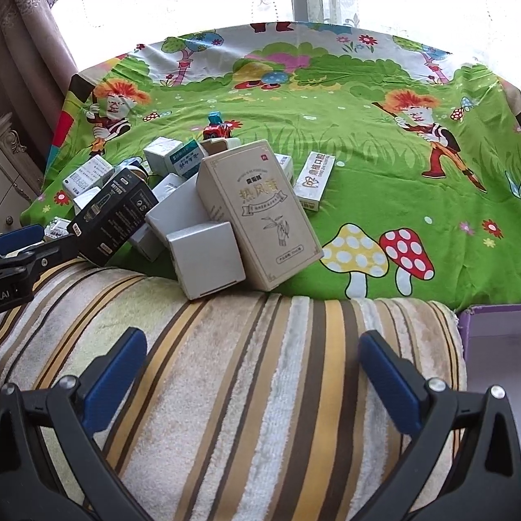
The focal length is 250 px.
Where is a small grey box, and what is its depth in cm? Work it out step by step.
Position in the image: (208, 259)
Edges: (175, 268), (238, 248)
Size in pixels = √((238 − 175)² + (268 − 248)²) = 66 px
Actual size ≈ 4.1 cm
Distance from the camera = focal length × actual size / size in pixels = 250 × 4.1 / 66 = 15.5 cm
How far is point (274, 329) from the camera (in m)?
0.13
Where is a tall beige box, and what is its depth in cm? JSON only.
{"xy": [261, 214], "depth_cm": 16.0}
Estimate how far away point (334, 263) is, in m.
0.21
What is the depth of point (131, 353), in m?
0.09
